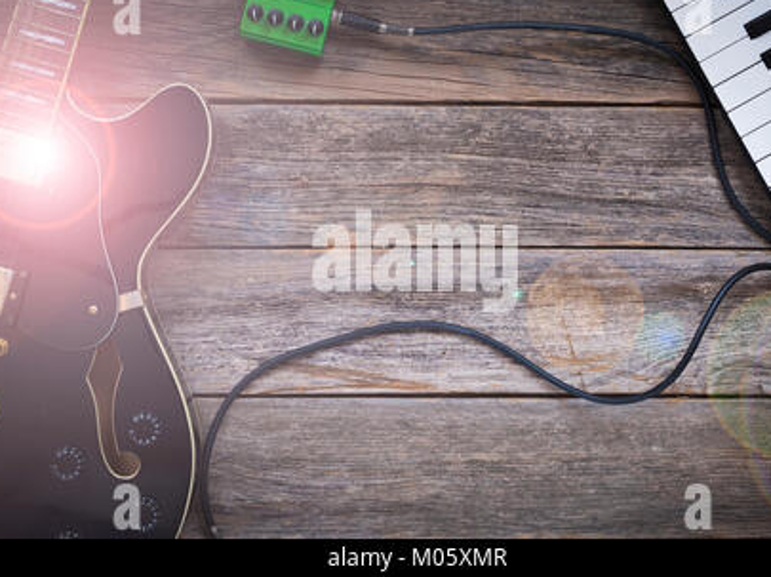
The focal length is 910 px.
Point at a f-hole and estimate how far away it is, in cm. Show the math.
Position in the image: (107, 410)
Edges: (99, 345), (120, 478)
Span in pixels = √((120 − 99)² + (478 − 345)²) = 135 px
Physical span ≈ 10.6 cm
Depth = focal length × physical span / span in pixels = 910 × 10.6 / 135 = 71.5 cm
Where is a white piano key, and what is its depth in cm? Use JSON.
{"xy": [762, 44], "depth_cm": 72.3}
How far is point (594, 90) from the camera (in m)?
0.769
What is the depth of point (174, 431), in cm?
71.4
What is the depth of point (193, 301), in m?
0.755
